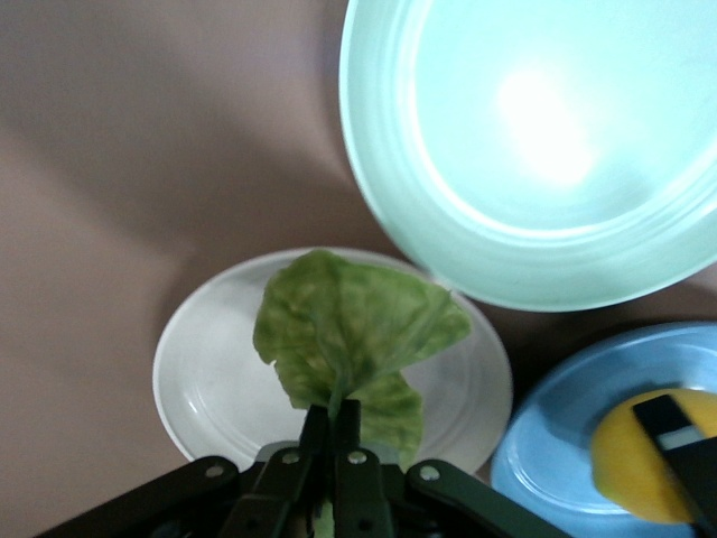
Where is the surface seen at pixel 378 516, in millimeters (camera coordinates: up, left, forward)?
(-49, -3, 88)

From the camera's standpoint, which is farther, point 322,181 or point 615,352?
point 615,352

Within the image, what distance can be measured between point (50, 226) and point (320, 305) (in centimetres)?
15.9

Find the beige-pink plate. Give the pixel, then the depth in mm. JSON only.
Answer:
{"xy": [207, 376], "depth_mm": 249}

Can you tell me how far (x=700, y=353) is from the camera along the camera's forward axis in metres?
0.24

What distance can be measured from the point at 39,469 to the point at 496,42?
0.39m

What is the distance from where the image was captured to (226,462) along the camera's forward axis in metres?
0.11

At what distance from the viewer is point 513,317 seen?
239 millimetres

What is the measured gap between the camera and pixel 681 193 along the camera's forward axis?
19.8cm

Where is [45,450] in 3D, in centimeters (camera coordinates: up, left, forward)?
(-12.2, 21.9, 29.8)

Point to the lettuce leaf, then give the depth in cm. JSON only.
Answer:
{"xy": [353, 330], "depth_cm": 15.5}

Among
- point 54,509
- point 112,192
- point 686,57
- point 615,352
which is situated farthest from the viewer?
point 54,509

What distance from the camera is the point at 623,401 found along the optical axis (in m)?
0.25

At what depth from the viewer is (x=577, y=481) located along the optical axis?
29.4cm

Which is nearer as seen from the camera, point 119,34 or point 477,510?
point 477,510

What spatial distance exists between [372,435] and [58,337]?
0.20 m

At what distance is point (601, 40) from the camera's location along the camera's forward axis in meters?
0.17

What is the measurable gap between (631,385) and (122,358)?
301 mm

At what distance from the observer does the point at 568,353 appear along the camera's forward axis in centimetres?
25.0
